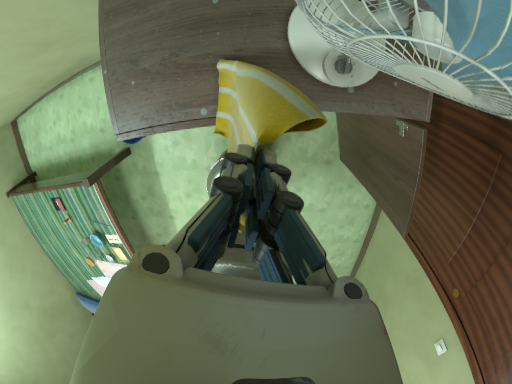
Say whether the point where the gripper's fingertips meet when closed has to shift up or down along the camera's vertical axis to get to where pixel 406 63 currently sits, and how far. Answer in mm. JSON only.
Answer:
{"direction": "up", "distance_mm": 93}

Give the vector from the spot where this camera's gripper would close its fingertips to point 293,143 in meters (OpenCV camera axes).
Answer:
(0.240, -0.299, 1.081)

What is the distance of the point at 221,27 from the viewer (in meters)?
0.289

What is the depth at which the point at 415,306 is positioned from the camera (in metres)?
0.859

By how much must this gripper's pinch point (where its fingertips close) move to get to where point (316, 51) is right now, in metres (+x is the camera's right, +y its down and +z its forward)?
(0.115, -0.250, 0.145)

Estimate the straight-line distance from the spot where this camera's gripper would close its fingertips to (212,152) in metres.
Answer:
1.172

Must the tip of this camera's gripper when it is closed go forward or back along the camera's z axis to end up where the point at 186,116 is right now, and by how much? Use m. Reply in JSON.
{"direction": "forward", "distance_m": 0.234}

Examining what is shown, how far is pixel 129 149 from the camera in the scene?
3.992 ft

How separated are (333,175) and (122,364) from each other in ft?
4.748

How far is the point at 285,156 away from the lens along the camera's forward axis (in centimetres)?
127.6

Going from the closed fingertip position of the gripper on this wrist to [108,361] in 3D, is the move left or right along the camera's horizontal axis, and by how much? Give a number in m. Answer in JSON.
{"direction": "left", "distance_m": 0.023}

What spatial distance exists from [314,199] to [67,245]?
7.133 feet

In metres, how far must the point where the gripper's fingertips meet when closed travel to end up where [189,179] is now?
1.300

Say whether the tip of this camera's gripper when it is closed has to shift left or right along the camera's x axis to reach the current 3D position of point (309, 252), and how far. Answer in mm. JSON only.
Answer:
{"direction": "right", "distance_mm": 26}

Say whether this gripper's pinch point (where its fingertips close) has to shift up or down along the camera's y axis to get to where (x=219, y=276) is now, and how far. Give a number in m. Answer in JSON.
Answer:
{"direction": "down", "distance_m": 0.030}

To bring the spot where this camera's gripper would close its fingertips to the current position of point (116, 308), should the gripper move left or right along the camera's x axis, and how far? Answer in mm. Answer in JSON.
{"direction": "left", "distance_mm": 25}

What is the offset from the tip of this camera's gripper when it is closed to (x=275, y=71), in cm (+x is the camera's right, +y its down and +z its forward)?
(4.2, -22.5, 19.0)

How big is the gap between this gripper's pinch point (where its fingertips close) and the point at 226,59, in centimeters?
30.8

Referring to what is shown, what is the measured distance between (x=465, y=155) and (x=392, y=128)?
488 millimetres

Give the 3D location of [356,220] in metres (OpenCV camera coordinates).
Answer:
(0.854, 0.242, 1.562)
